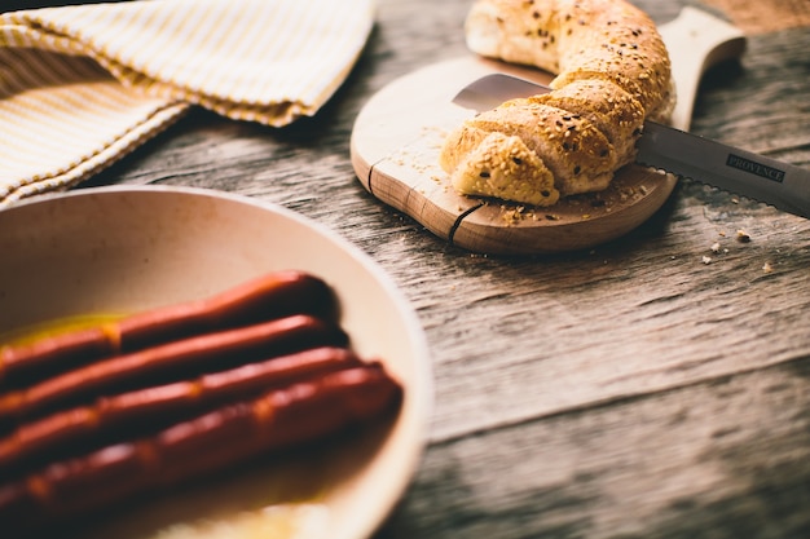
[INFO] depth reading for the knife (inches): 21.5
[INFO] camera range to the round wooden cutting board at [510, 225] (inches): 20.9
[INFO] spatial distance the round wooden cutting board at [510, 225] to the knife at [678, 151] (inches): 4.0
